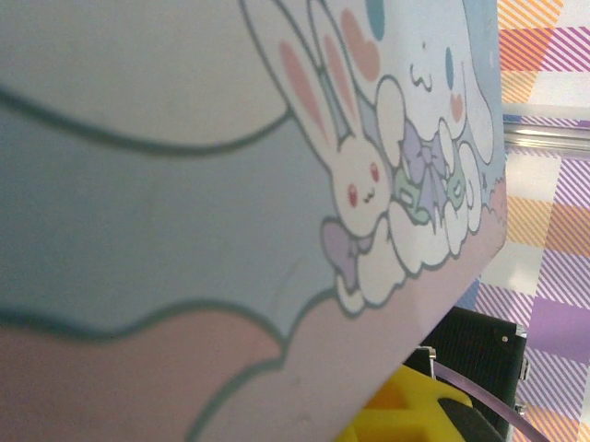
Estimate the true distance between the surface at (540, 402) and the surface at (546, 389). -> 2.3 cm
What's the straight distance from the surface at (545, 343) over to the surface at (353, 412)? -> 71.5 cm
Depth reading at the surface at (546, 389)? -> 58.9 cm
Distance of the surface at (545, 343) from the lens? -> 60.7 cm
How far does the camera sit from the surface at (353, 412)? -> 5.8 cm
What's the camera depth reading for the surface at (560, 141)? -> 66.3 cm
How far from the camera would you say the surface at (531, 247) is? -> 65.5 cm
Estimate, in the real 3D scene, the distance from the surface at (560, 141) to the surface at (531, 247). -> 20.5 cm
